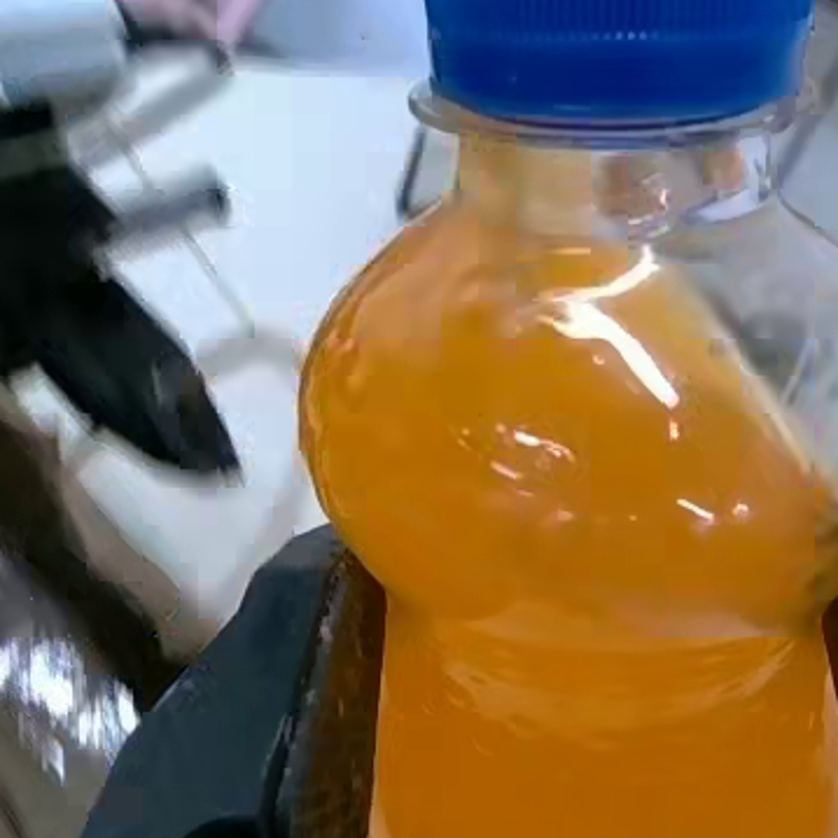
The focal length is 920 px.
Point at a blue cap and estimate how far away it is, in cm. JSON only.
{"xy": [580, 5], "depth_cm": 6.0}
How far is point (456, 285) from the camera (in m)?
0.07
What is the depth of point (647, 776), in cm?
8.5
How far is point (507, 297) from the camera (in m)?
0.07
